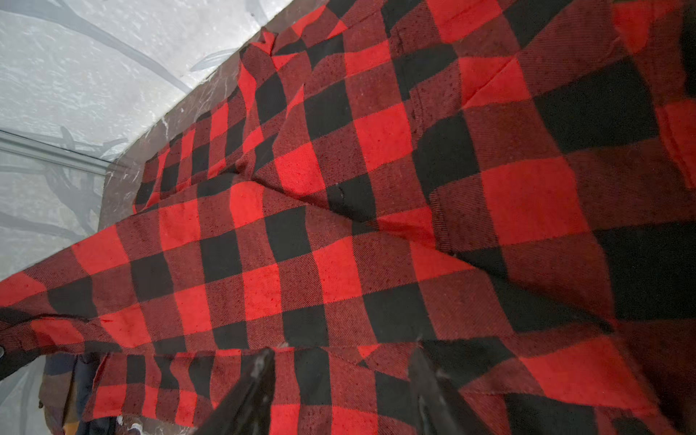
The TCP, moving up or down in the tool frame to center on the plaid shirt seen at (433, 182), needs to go 1.4in up.
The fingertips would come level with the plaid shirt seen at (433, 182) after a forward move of 3.5in.
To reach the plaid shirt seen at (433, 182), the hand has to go right.
